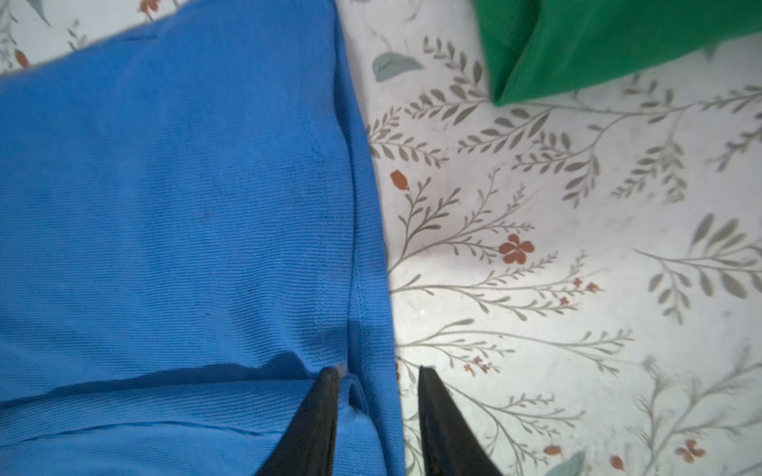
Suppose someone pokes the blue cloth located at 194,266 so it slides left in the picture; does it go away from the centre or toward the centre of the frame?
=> Away from the centre
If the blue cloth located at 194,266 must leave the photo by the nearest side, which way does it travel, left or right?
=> Left
